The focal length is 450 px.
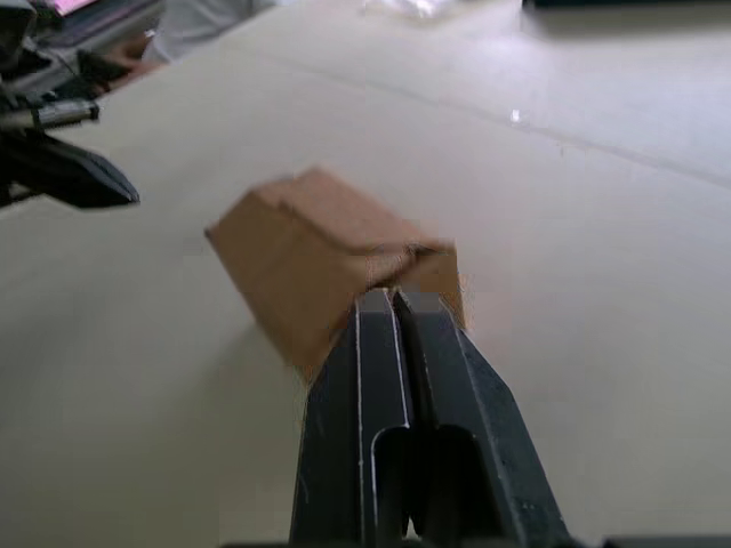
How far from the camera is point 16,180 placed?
23.5cm

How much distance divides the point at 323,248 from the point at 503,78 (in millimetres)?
303

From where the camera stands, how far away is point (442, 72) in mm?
427

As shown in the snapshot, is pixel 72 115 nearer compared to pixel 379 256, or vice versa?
pixel 379 256

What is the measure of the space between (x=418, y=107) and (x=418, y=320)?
1.178 ft

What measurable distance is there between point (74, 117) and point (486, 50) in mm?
361

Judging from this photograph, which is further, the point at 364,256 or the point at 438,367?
the point at 364,256

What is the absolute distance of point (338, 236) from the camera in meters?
0.169

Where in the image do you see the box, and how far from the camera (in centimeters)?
(308, 257), 17.4 centimeters

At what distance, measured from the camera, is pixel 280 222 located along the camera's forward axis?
0.195 meters

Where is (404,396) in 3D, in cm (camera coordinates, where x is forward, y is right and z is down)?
(6.2, 0.6, 1.7)

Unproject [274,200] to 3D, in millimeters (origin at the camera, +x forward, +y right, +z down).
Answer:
(204, -41, -33)

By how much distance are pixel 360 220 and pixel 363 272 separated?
3.7 cm

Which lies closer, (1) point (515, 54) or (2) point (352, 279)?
(2) point (352, 279)

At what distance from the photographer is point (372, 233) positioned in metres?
0.174

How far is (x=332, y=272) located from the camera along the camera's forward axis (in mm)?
162

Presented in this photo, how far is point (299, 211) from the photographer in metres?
0.190

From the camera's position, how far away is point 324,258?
16.8 cm
